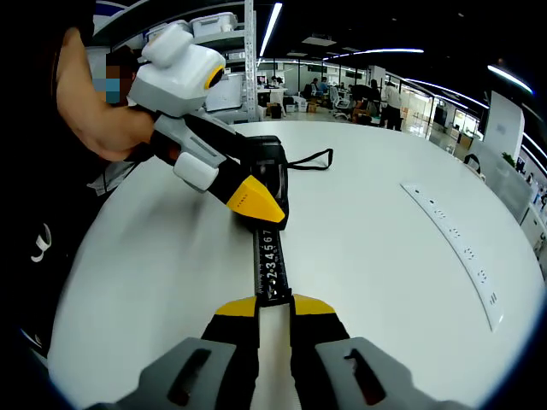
closest to lens, pixel (x=333, y=90) or pixel (x=267, y=218): pixel (x=267, y=218)
Distance (pixel (x=273, y=216), pixel (x=372, y=178)): 21 centimetres
depth of pixel (x=241, y=246): 17 centimetres
